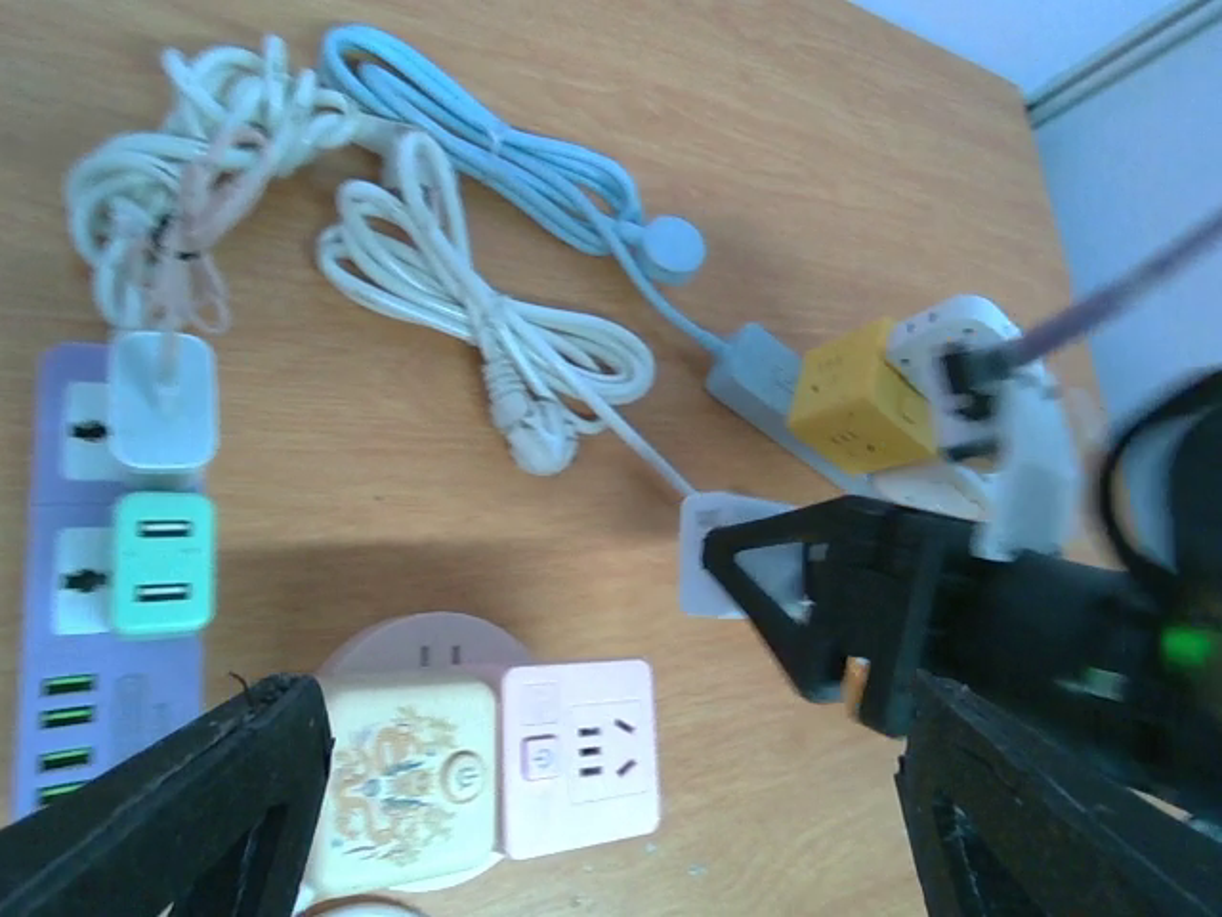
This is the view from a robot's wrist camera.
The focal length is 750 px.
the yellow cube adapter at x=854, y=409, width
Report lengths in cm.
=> 6.5 centimetres, roughly.
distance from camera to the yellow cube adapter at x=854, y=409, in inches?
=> It's 15.3 inches away.
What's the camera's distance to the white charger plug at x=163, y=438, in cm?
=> It's 22.0 centimetres away.
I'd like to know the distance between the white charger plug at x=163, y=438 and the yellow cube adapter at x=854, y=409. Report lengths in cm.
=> Just about 31.0 centimetres.
